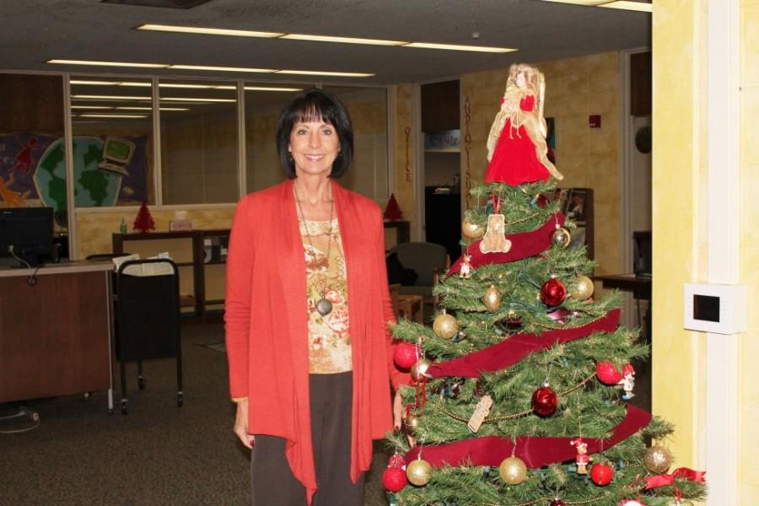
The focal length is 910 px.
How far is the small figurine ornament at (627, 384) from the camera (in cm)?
235.5
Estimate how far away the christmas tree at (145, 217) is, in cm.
970.3
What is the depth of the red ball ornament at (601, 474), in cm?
225.8
